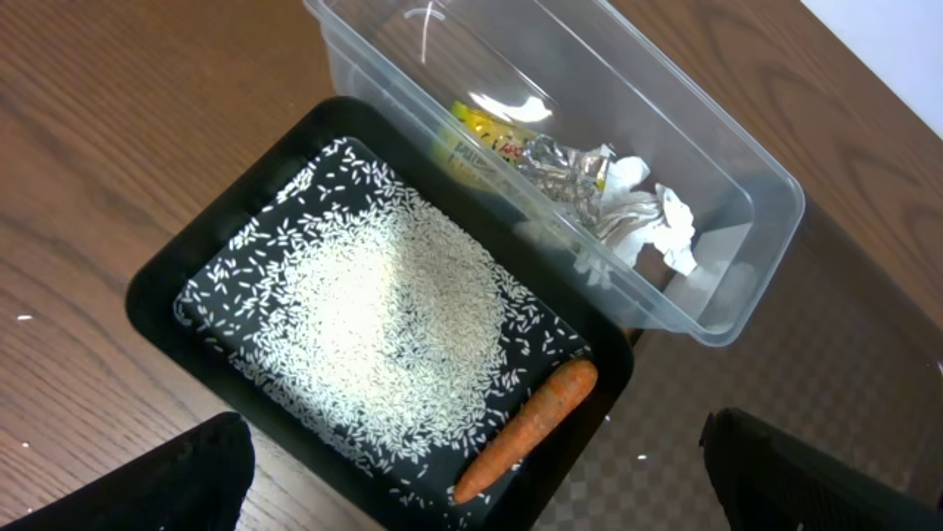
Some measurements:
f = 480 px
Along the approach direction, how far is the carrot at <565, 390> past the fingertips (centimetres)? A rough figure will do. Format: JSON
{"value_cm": 18}

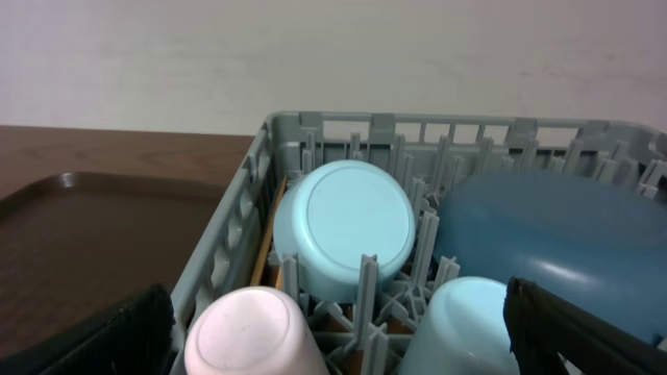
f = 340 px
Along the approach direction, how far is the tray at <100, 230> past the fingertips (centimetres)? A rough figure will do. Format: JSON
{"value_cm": 25}

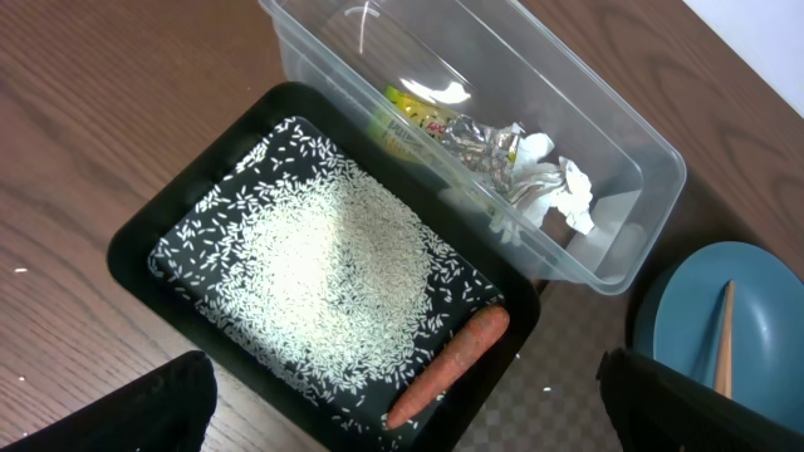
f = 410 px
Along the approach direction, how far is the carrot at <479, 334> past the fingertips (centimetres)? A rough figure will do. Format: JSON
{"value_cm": 18}

